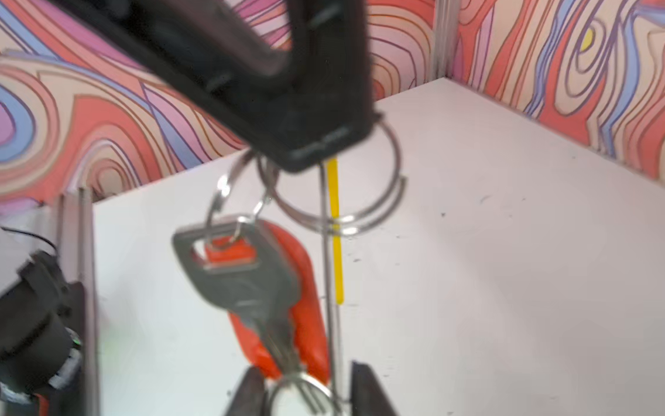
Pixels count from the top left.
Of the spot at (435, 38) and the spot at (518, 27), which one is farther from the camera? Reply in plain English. When the spot at (518, 27) and the spot at (435, 38) are compared by camera distance, the farther is the spot at (435, 38).
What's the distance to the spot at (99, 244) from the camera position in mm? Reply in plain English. In this image, the depth of the spot at (99, 244) is roughly 527 mm.
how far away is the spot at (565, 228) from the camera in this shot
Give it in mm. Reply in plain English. By my estimate, the spot at (565, 228) is 511 mm from the camera.
